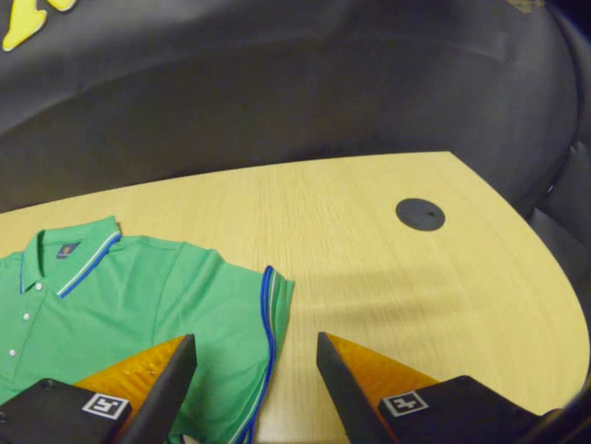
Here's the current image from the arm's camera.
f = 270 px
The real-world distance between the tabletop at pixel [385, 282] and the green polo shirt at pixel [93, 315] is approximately 24.3 centimeters.
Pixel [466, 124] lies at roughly 33.1 centimeters from the camera.
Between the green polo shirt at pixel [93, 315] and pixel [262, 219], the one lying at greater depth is pixel [262, 219].
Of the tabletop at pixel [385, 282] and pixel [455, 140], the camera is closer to the tabletop at pixel [385, 282].
